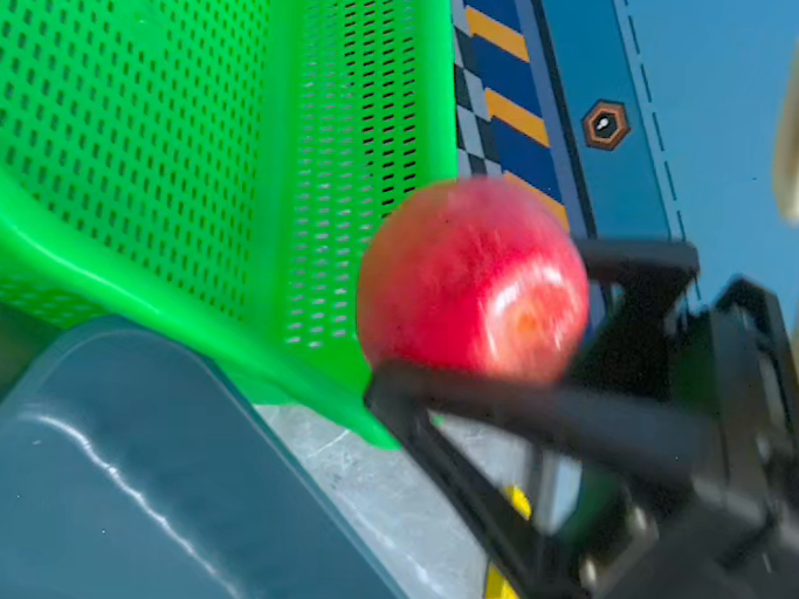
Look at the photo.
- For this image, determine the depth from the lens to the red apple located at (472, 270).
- 7.6 inches.
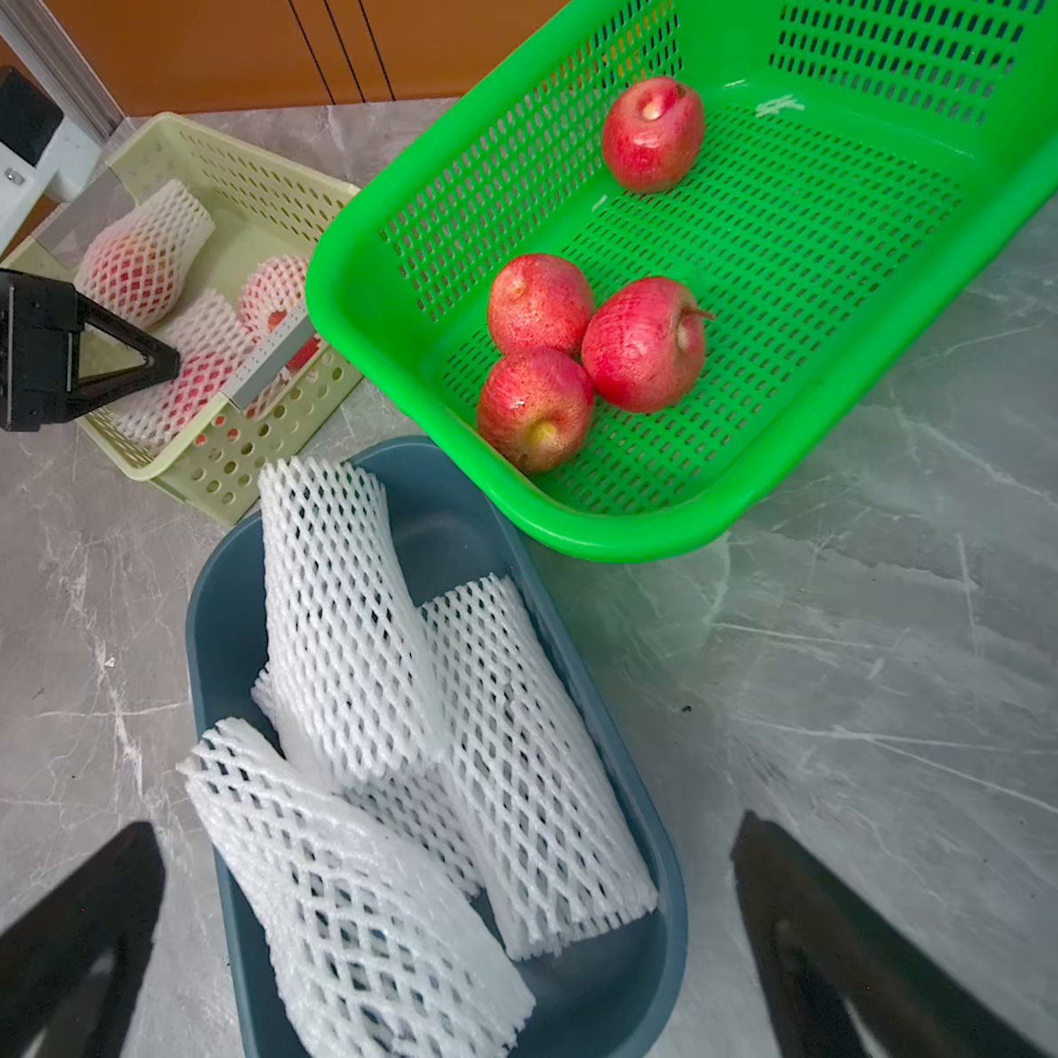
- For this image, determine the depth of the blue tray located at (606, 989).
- 8.9 inches.
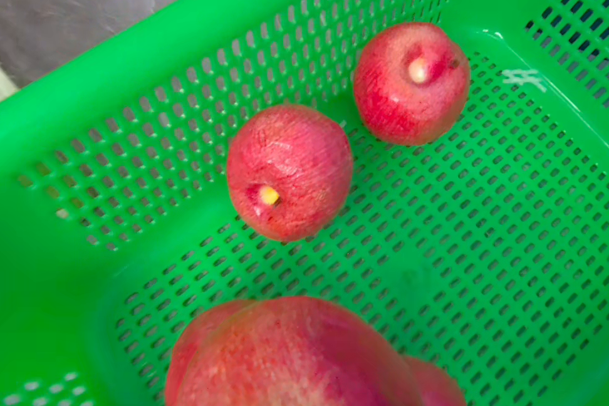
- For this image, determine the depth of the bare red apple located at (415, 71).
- 8.3 inches.
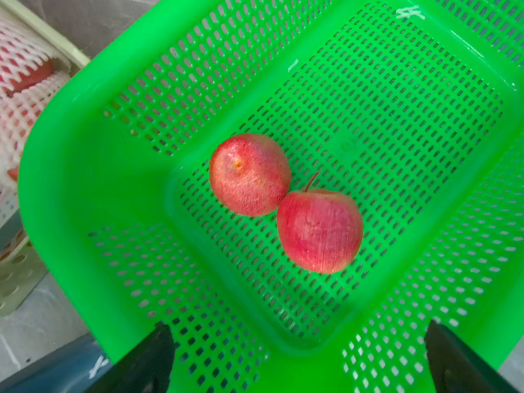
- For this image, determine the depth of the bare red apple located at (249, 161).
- 7.3 inches.
